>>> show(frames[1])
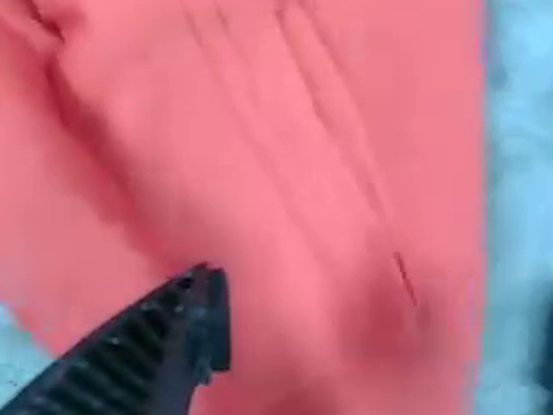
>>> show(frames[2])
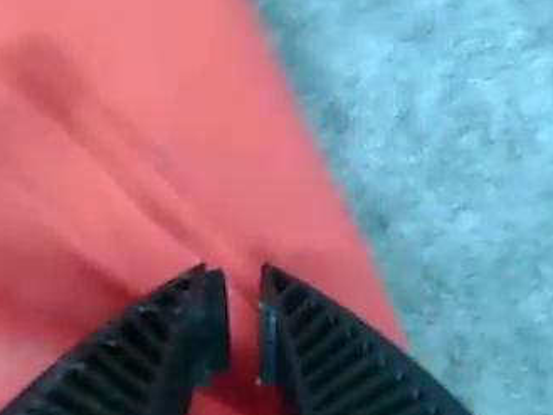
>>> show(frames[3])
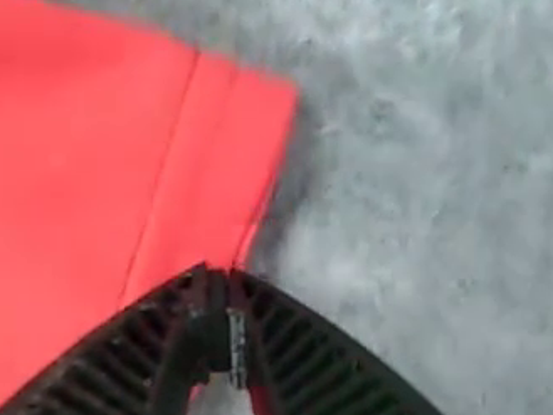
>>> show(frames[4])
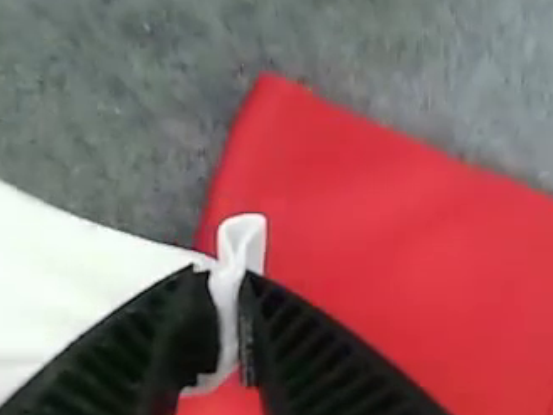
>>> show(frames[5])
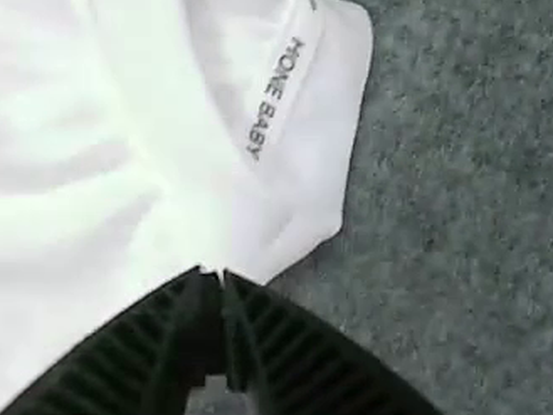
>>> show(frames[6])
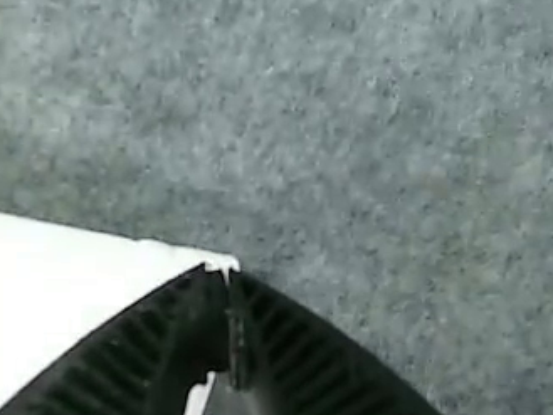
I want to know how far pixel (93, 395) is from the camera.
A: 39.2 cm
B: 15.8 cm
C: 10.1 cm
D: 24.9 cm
C
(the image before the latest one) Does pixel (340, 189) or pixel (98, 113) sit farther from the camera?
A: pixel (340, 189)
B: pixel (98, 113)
A
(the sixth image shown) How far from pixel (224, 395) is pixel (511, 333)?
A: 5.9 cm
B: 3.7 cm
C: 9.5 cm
A
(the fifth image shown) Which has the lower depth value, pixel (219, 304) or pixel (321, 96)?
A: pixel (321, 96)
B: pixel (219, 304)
B
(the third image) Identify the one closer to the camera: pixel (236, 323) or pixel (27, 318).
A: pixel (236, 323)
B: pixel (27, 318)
A
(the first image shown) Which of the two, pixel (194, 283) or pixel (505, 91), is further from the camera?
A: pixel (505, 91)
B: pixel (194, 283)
A
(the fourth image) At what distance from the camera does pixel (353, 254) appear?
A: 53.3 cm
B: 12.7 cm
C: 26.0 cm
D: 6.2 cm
C
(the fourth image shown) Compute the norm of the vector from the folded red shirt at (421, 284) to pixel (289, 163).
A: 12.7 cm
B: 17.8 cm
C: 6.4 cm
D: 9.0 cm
C
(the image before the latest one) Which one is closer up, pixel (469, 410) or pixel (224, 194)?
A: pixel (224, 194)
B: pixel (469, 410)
A
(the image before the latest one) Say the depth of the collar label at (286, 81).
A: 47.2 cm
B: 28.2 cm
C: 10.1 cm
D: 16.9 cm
D
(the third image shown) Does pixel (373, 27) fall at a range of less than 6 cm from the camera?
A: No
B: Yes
A
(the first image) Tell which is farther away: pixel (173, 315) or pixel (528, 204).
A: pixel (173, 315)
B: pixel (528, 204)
B
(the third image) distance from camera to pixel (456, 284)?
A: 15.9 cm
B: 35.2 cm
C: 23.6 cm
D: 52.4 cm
A
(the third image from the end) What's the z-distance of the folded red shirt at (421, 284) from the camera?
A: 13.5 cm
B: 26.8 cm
B
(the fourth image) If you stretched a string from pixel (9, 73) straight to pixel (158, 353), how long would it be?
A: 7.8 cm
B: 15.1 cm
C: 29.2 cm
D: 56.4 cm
B
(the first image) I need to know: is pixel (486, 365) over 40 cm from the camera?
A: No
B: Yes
A
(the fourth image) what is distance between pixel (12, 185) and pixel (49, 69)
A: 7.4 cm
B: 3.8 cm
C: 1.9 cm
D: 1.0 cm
B
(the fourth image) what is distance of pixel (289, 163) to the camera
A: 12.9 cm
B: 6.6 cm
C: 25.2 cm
C
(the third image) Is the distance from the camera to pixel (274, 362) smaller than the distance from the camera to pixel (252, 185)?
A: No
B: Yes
B
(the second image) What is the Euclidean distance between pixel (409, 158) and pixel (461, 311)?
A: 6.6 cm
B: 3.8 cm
B
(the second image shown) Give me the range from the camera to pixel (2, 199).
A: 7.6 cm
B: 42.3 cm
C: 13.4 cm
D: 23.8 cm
C
